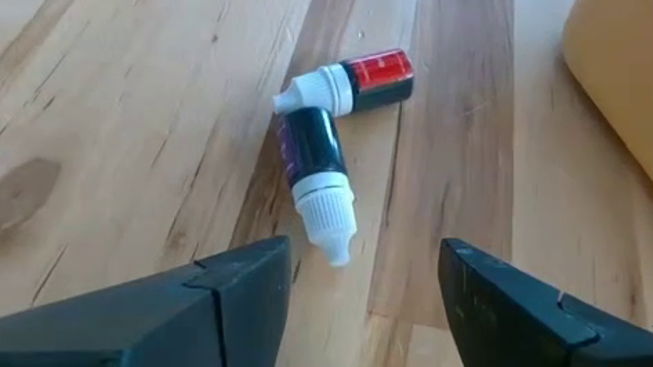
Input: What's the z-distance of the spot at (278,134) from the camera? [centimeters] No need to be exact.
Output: 15 cm
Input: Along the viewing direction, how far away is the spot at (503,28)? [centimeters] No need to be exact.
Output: 19 cm
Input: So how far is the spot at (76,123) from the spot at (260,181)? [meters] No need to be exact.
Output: 0.06 m
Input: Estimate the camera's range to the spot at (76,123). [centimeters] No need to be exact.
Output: 15 cm
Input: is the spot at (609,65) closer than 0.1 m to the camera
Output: No
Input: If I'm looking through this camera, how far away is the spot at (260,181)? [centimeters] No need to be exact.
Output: 15 cm
